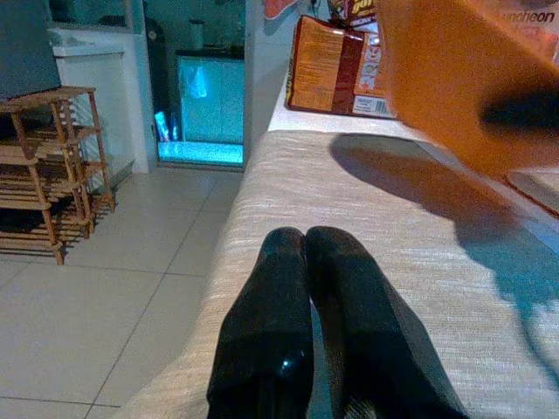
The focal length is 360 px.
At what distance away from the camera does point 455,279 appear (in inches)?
6.65

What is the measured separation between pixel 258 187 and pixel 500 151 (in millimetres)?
154

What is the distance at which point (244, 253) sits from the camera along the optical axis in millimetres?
182

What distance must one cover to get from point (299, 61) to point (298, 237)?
1.508ft

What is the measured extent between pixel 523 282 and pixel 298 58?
42.3 cm

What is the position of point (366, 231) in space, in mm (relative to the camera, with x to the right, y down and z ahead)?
(49, 13, 209)

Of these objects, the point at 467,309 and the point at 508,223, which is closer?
the point at 467,309

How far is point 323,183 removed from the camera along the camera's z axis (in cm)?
27.5

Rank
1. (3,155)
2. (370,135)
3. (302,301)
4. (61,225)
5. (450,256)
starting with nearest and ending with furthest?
(302,301) → (450,256) → (370,135) → (3,155) → (61,225)

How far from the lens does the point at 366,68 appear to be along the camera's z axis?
48.4 cm

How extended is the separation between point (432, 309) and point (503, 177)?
96 mm

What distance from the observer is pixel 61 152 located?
1.25 meters

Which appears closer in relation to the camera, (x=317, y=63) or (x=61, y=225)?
(x=317, y=63)

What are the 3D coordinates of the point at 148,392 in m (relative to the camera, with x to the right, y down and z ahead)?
(-0.047, 0.064, 0.123)

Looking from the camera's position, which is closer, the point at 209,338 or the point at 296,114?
the point at 209,338

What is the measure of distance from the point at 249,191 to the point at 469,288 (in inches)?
5.99

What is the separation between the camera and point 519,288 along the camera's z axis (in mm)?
167

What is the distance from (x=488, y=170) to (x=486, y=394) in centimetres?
12.4

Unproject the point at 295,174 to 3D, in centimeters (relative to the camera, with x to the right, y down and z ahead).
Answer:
(1.1, -2.9, 29.1)

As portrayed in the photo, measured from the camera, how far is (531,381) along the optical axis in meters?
0.12

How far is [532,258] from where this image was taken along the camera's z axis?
0.628 feet

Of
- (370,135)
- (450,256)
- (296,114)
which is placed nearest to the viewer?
(450,256)

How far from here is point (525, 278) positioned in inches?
6.88
